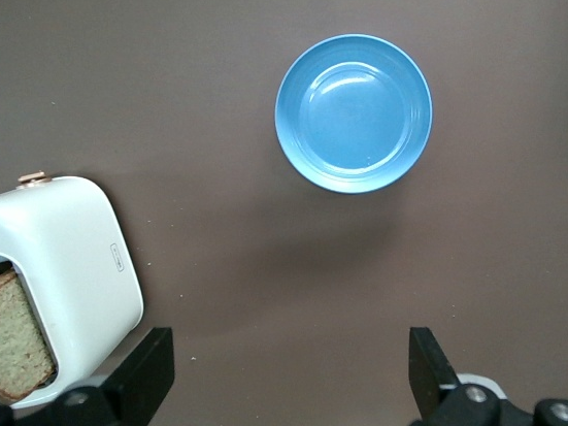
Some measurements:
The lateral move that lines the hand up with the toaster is 27.2 cm left.
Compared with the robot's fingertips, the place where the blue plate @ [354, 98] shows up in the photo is higher.
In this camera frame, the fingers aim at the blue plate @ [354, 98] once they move up.
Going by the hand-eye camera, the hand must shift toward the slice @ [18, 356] down.
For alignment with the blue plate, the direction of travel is right.
